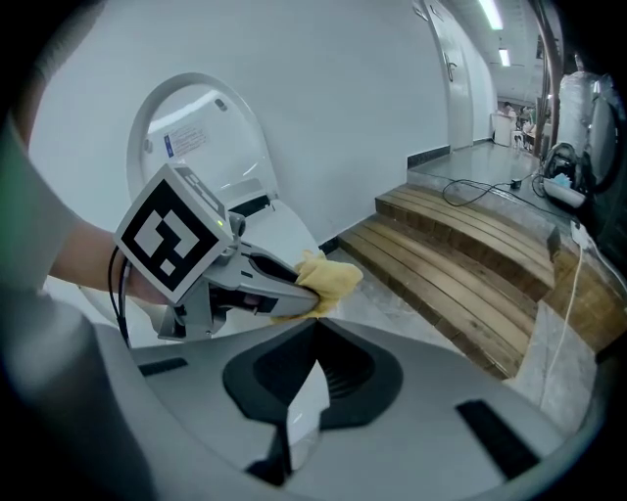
The distance from the spot at column 272, row 238 to the cloth near column 329, row 282 is 0.222 m.
The distance from the spot at column 328, row 283 to the spot at column 396, row 282 is 0.511 m.
The distance from the spot at column 266, row 257 to the spot at column 364, row 176 is 0.804 m.
The distance from the spot at column 277, row 168 to the spot at column 200, row 197 is 0.566 m.
From where the picture was taken, the cloth near column 329, row 282 is about 0.163 m away.
The range from the camera to the spot at column 396, row 282 is 0.554 m.
The spot at column 328, row 283 is at a depth of 0.163 m.
